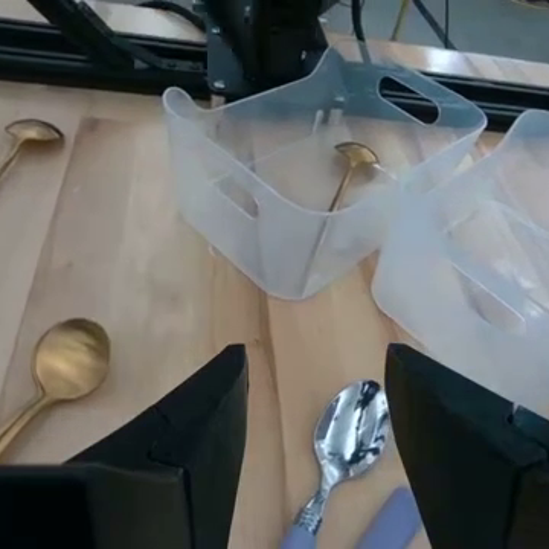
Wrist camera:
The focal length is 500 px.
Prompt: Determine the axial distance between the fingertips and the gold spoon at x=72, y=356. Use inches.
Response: 4.5 in

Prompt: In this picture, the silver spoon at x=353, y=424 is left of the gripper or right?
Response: right

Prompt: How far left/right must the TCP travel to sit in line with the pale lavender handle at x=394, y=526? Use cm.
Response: right 4.3 cm

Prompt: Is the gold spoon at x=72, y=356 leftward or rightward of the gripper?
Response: left

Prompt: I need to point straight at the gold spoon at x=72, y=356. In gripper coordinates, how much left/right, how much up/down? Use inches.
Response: left 4.3 in, then down 2.5 in

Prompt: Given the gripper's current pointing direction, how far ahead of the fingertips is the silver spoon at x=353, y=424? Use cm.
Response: 11.2 cm

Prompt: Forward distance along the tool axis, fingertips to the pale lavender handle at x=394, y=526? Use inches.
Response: 3.0 in

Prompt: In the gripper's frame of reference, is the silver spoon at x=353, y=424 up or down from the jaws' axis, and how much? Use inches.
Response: down 4.0 in

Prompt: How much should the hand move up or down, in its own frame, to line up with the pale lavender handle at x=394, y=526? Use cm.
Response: down 13.1 cm

